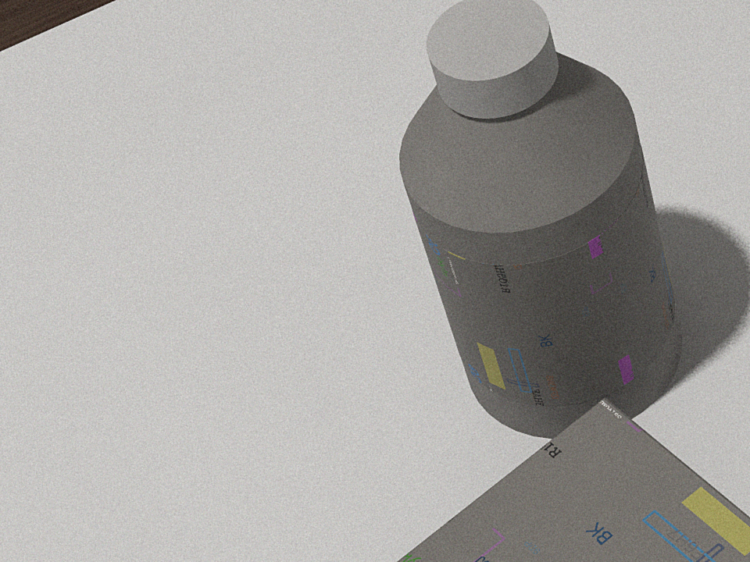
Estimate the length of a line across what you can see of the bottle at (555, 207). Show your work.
True size: about 5.9 cm
Edges: (422, 240), (649, 184)
Size in the image = sqrt((649 - 422)^2 + (240 - 184)^2) = 234 px
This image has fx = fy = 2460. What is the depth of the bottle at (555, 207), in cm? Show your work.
Distance from the camera = focal length * true size / size in the image = 2460 * 5.9 / 234 = 62.0 cm
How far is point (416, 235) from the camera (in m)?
0.72
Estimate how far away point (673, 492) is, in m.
0.61
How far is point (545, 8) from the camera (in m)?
0.77
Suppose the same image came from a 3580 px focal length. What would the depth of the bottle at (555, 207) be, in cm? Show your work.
Distance from the camera = focal length * true size / size in the image = 3580 * 5.9 / 234 = 90.3 cm
